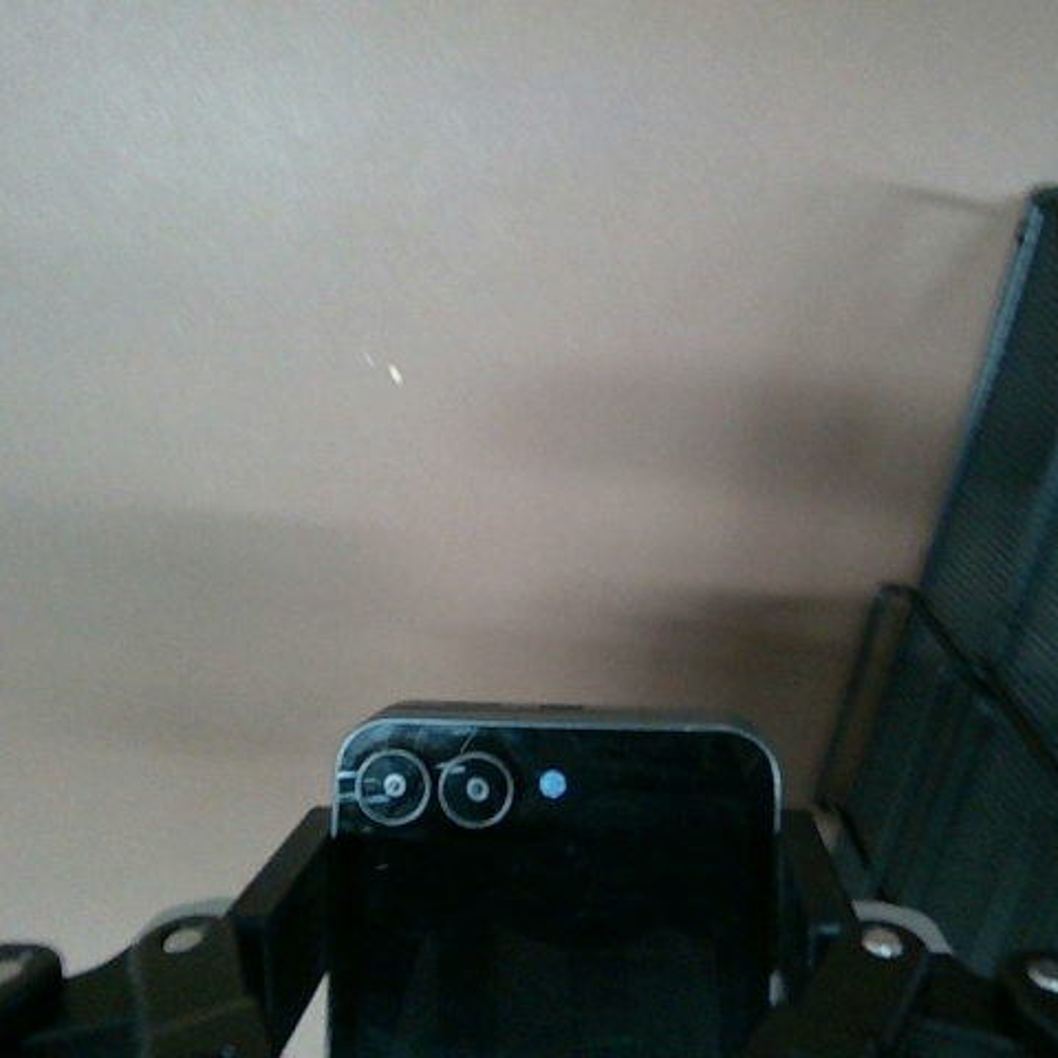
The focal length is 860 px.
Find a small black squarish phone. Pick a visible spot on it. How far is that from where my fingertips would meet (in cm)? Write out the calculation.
Where the fingertips would meet: at (566, 842), depth ≈ 16.4 cm
Small black squarish phone: at (552, 871), depth ≈ 13.7 cm
Ahead = object depth - fingertip depth = 13.7 - 16.4 = -2.7 cm
Right of the fingertips ≈ -0.1 cm
Down from the fingertips ≈ -0.5 cm
Total distance = sqrt(ahead^2 + right^2 + down^2) = sqrt((-2.7)^2 + (-0.1)^2 + (-0.5)^2) = 2.7 cm
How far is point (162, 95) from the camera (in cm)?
24.8
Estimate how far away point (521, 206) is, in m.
0.26
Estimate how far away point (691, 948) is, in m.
0.14
